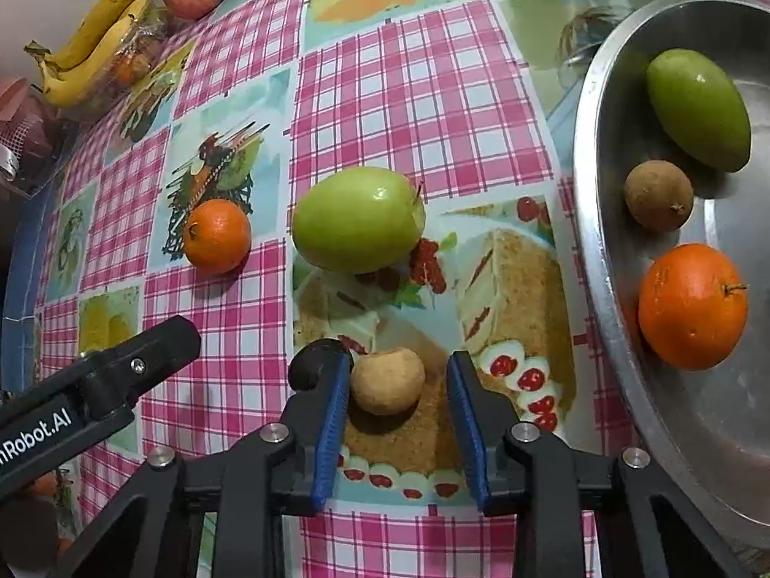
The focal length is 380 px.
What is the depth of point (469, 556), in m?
0.11
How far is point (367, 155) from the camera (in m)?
0.17
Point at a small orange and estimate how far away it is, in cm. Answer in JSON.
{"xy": [216, 237], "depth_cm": 16.0}
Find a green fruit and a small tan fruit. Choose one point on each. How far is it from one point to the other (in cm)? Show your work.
Green fruit: pixel (358, 220), depth ≈ 12.3 cm
Small tan fruit: pixel (387, 379), depth ≈ 12.0 cm
Offset in the image plane ≈ 5.3 cm
Depth offset = 12.3 - 12.0 = 0.3 cm
Distance = sqrt(offset in the image plane^2 + depth offset^2) = sqrt(5.3^2 + 0.3^2) = 5.3 cm
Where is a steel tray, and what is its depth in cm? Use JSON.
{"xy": [599, 139], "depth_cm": 10.3}
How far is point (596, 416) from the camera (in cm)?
11.1
